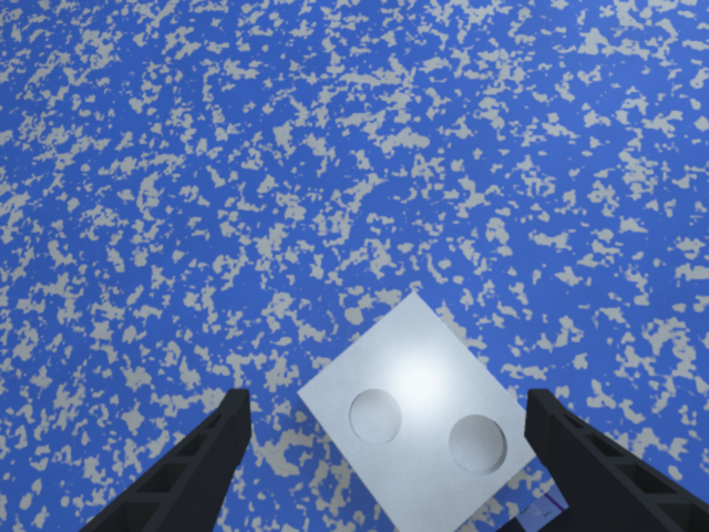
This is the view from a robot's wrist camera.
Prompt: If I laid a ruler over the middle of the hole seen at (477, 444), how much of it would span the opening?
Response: 0.024m

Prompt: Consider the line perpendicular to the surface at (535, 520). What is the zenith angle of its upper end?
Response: 90°

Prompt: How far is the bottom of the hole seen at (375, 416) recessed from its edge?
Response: 0.005m

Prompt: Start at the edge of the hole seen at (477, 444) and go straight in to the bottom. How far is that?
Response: 0.009m

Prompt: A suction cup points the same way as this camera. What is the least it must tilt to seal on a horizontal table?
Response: 18°

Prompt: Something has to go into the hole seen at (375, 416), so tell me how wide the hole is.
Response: 0.024m

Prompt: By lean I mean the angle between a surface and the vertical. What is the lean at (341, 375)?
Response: 90°

